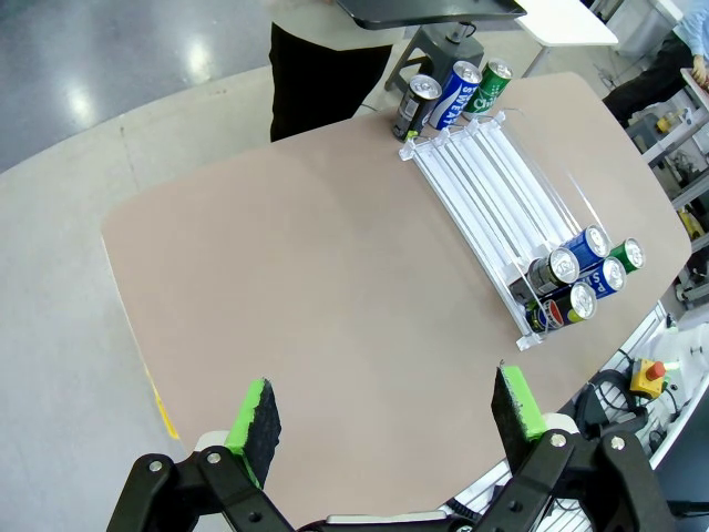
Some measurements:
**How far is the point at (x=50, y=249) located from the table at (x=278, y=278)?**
~131.0 cm.

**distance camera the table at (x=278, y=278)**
~54.1 cm.

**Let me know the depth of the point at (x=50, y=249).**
~125.8 cm.

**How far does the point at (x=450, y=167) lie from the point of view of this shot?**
~65.6 cm.

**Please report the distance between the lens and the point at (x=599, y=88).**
~244.1 cm.

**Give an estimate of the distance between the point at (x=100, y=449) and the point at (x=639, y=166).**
~186.2 cm.

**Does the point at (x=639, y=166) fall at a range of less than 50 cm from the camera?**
Nope.

